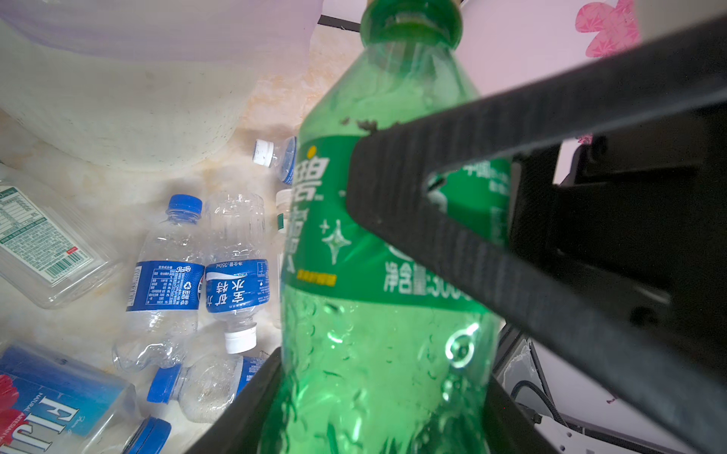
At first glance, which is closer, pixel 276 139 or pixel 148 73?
pixel 148 73

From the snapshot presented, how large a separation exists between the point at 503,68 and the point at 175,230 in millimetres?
662

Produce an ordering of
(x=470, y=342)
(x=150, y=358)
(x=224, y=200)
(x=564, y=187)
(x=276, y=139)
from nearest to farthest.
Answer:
1. (x=470, y=342)
2. (x=564, y=187)
3. (x=150, y=358)
4. (x=224, y=200)
5. (x=276, y=139)

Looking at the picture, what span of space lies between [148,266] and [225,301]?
72 mm

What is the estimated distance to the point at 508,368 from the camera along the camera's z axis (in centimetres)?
58.0

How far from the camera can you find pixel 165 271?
235 millimetres

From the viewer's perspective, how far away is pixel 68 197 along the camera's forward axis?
249 mm

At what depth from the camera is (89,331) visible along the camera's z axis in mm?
238

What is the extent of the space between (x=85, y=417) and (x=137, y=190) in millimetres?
195

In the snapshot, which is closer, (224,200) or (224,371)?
(224,371)

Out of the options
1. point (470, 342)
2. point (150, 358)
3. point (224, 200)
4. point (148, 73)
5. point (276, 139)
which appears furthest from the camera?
point (276, 139)

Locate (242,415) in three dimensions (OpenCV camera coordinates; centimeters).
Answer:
(-3.1, 4.6, 6.3)

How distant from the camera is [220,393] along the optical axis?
0.797 feet

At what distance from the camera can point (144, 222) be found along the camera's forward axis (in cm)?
27.7

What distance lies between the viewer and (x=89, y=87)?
0.499 feet

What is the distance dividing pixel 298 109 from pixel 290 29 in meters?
0.282

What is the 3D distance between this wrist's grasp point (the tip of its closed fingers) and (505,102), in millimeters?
89

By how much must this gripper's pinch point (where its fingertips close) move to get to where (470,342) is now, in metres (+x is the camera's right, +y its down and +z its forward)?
(0.026, -0.022, -0.032)

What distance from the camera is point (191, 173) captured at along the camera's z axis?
31.3 cm

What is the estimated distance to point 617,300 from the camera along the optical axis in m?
0.073

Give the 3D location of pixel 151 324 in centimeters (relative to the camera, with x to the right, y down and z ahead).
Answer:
(-22.3, 10.5, 26.1)

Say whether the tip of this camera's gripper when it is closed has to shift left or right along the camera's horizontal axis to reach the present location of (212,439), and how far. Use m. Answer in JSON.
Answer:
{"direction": "left", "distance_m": 0.034}

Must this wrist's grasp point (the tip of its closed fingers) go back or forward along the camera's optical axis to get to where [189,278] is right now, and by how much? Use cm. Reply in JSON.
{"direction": "forward", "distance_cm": 15.3}

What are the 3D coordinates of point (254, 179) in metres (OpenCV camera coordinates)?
(-0.159, -0.048, 0.355)

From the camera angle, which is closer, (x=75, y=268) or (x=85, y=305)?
(x=75, y=268)

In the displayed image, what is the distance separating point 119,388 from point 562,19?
79.6 cm

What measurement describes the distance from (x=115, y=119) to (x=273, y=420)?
0.760 ft
